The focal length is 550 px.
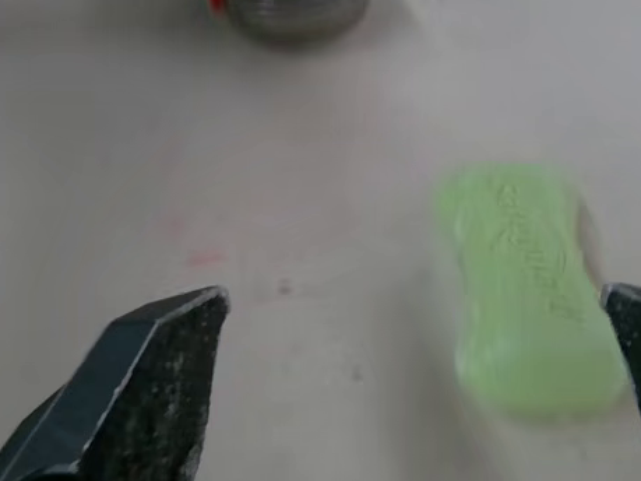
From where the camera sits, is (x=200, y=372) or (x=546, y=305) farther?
(x=546, y=305)

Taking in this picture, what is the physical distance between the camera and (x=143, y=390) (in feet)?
0.22

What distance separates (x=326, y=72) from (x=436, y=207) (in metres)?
0.09

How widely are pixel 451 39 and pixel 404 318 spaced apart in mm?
163

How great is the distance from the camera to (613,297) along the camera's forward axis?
0.09 meters

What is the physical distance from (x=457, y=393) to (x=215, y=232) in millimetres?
94

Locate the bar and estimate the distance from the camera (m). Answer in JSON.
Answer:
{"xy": [529, 292], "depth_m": 0.153}

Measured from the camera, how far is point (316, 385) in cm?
15.0

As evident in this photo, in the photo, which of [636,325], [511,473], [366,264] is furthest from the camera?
[366,264]

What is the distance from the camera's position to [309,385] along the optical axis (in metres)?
0.15

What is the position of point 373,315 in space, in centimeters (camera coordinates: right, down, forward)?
(1.6, 2.3, 16.5)

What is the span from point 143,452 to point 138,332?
1.5 cm

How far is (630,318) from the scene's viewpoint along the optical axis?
0.287 ft

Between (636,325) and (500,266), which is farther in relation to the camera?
(500,266)

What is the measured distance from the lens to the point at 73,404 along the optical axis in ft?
0.20

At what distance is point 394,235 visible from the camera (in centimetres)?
18.4

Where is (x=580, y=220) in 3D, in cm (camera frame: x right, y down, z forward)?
(9.2, -0.7, 18.7)

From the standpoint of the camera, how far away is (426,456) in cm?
13.7
